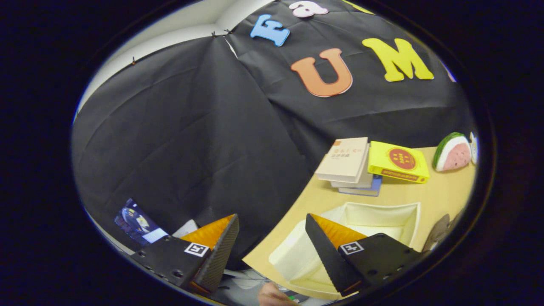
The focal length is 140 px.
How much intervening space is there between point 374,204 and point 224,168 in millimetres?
755

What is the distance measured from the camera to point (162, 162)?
1.788 ft

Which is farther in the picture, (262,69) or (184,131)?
(262,69)

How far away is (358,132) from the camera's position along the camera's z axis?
0.687m

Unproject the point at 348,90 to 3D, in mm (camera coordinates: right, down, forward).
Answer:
(396, -405, 587)

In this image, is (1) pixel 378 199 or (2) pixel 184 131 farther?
(2) pixel 184 131

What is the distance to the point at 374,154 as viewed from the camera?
0.415 metres

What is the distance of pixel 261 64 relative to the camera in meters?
0.765

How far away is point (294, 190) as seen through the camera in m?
0.986

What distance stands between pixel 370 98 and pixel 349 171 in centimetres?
48.7

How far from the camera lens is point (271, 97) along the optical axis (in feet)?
2.862

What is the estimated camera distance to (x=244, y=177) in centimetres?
79.9

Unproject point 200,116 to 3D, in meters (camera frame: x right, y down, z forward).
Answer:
(-0.433, -0.256, 0.670)

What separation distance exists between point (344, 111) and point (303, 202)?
1.966ft

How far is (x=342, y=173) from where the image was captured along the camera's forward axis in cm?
43.4

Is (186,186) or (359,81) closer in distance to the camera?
(359,81)

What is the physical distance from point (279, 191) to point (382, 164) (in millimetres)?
698
